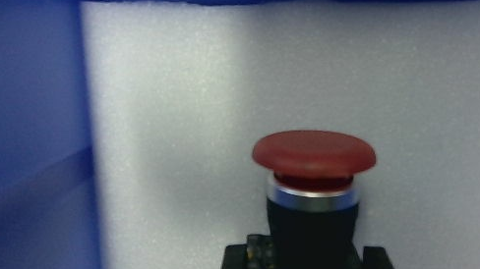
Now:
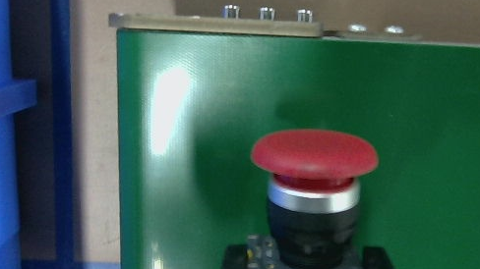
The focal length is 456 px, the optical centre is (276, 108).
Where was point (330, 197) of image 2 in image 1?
moved
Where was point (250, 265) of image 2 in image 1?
moved
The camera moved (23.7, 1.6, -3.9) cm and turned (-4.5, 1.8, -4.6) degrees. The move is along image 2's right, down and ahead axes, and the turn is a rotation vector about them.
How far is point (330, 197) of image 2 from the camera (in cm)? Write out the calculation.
In image 1: it moved, so can't triangulate
Depth ~ 13.6 cm
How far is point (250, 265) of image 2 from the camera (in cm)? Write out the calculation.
In image 1: it moved, so can't triangulate
Depth ~ 14.1 cm
